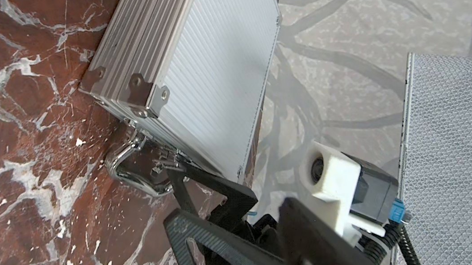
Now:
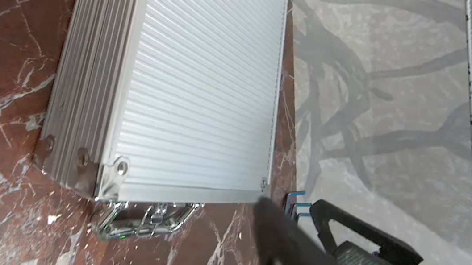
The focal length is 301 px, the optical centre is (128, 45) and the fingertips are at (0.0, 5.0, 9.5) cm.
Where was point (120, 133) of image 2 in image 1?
[167, 70]
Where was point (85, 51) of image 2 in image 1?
[142, 9]
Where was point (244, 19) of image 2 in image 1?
[249, 31]
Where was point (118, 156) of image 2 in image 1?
[164, 84]
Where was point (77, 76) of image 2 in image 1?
[131, 26]
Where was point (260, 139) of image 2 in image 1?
[241, 141]
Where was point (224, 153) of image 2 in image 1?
[217, 139]
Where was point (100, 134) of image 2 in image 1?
[154, 64]
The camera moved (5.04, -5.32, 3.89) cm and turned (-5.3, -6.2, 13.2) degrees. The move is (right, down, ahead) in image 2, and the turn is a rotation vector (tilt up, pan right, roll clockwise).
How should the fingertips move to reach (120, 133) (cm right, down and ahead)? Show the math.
In image 1: (167, 70)
Lens distortion: small
Corrected for the turn = (167, 70) rotated by (5.3, 6.2, -13.2) degrees = (202, 29)
Shift in y = 29 - 133 = -104 px
Pixels from centre = 29 - 45 = -16 px
Depth = (focal length · move down - pixels from centre · move ahead) / shift = (301 · (-5.32) - (-16) · 3.89) / (-104) = (-1601.32 - (-62.24)) / (-104) = -1539.08 / (-104) = 14.8 cm
Right of the camera ≈ -0.4 cm
Down from the camera ≈ 4.1 cm
Offset = (right, down, depth) - fingertips = (-0.4, 4.1, 14.8) - (0.0, 5.0, 9.5) = (-0.4, -0.9, 5.3) cm
Would the fingertips close on that exact spot? no
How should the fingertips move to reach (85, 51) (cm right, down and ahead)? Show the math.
In image 1: (142, 9)
Lens distortion: small
Corrected for the turn = (142, 9) rotated by (5.3, 6.2, -13.2) degrees = (163, -26)
Shift in x = 163 - 85 = 78 px
Pixels from centre = 163 - 128 = 35 px
Depth = (focal length · move right - pixels from centre · move ahead) / shift = (301 · 5.04 - 35 · 3.89) / 78 = (1517.04 - 136.15) / 78 = 1380.89 / 78 = 17.7 cm
Right of the camera = (x - centre x) · depth / focal length = (85 - 128) · 17.7 / 301 = -2.5 cm
Down from the camera = (y - centre y) · depth / focal length = (51 - 45) · 17.7 / 301 = 0.4 cm
Offset = (right, down, depth) - fingertips = (-2.5, 0.4, 17.7) - (0.0, 5.0, 9.5) = (-2.5, -4.6, 8.2) cm
Would the fingertips close on that exact spot? no
